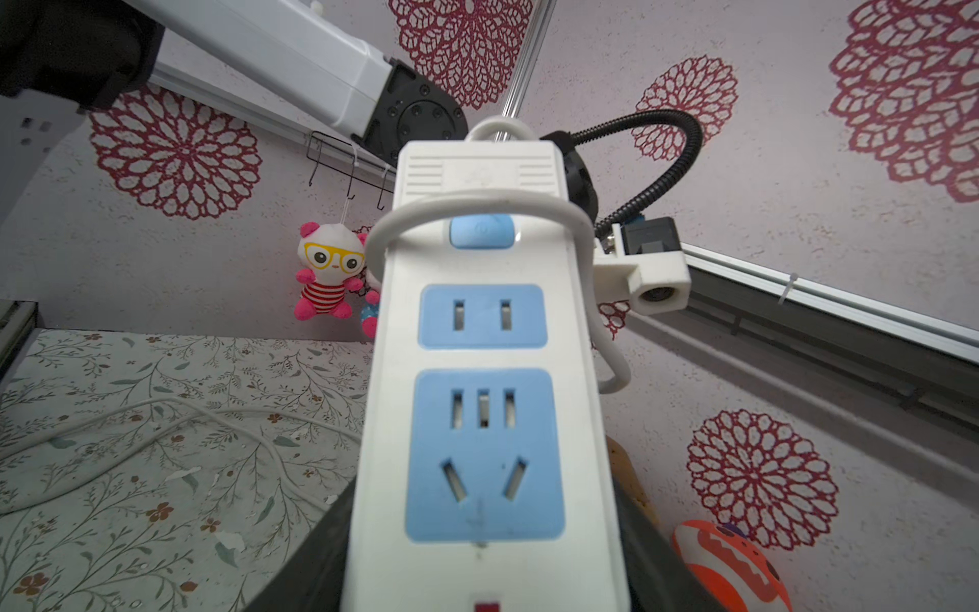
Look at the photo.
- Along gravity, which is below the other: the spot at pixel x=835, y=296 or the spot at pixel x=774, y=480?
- the spot at pixel x=774, y=480
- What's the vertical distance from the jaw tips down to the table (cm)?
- about 28.1 cm
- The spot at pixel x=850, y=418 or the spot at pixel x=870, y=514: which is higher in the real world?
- the spot at pixel x=850, y=418
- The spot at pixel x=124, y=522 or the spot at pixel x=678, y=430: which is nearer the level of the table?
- the spot at pixel x=124, y=522
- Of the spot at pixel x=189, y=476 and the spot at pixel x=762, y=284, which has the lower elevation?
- the spot at pixel x=189, y=476
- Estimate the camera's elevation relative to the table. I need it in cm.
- about 34.6 cm
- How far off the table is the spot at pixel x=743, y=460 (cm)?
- about 17.4 cm
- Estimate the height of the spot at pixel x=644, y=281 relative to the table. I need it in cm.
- about 34.8 cm
